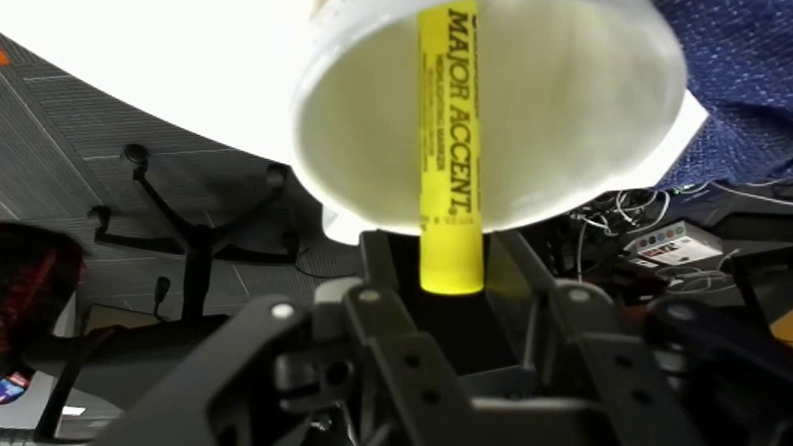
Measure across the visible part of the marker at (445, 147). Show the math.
Physical span ≈ 1.6 cm
Opposite edges: (419, 147), (479, 147)
Apparent span = 479 − 419 = 60 px
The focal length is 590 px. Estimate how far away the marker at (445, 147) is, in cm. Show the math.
Depth = focal length × physical span ÷ apparent span = 590 × 1.6 ÷ 60 = 15.7 cm
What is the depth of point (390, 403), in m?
0.088
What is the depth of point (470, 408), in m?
0.085
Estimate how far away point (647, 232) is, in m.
1.876
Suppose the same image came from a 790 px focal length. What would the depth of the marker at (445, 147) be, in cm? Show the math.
Depth = focal length × physical span ÷ apparent span = 790 × 1.6 ÷ 60 = 21.1 cm
